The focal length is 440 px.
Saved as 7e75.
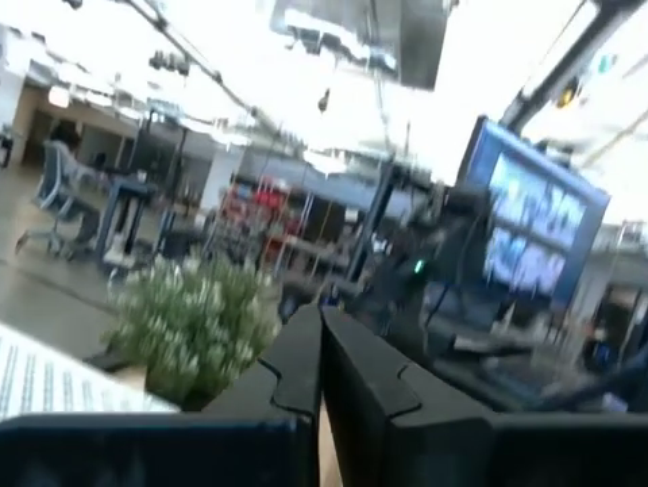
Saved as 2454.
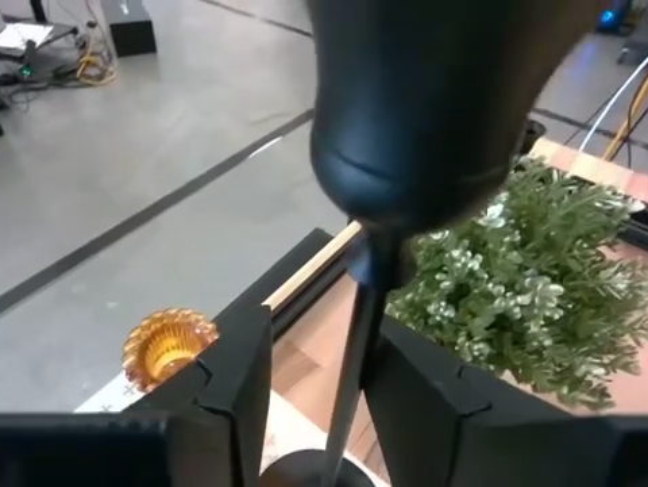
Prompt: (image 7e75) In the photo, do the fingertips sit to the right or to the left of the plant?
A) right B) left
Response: A

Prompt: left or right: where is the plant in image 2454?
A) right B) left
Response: A

